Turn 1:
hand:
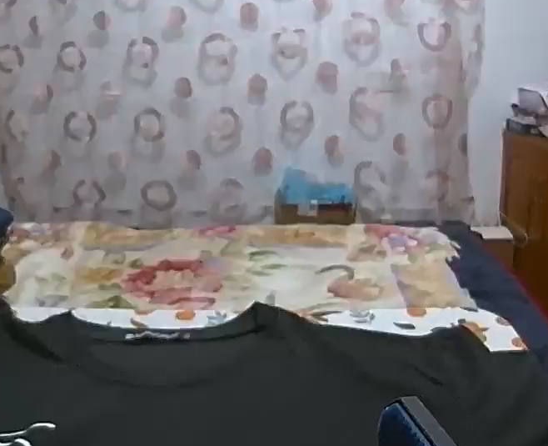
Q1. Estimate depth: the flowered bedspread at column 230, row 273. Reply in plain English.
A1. The estimated depth of the flowered bedspread at column 230, row 273 from the camera is 1.31 m.

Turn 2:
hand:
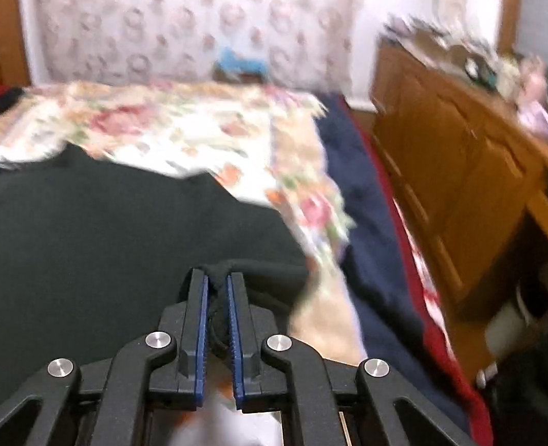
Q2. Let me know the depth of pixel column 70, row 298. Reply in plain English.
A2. In this image, the depth of pixel column 70, row 298 is roughly 0.19 m.

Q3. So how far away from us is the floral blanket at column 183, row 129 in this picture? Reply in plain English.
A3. The picture puts the floral blanket at column 183, row 129 at a depth of 0.99 m.

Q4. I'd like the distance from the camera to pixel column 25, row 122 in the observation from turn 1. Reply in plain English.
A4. Pixel column 25, row 122 in the observation from turn 1 is at a depth of 2.15 m.

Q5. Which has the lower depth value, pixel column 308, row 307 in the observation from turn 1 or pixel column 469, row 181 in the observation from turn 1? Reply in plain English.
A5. The nearer to the camera, of pixel column 308, row 307 in the observation from turn 1 and pixel column 469, row 181 in the observation from turn 1, is pixel column 308, row 307 in the observation from turn 1.

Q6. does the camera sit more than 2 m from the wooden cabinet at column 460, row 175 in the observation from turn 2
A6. no

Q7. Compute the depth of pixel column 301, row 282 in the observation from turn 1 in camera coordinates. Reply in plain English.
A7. Measured from the camera, pixel column 301, row 282 in the observation from turn 1 is 1.24 m away.

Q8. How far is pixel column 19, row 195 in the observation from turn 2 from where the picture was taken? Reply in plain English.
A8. The range from the camera to pixel column 19, row 195 in the observation from turn 2 is 0.25 m.

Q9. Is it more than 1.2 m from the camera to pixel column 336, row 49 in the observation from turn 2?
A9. yes

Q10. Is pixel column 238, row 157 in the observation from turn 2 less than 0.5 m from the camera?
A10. yes

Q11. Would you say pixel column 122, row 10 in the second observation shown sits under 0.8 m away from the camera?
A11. no

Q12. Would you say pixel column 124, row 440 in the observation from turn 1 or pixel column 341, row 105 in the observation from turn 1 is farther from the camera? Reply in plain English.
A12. Of pixel column 124, row 440 in the observation from turn 1 and pixel column 341, row 105 in the observation from turn 1, the one with the larger depth is pixel column 341, row 105 in the observation from turn 1.

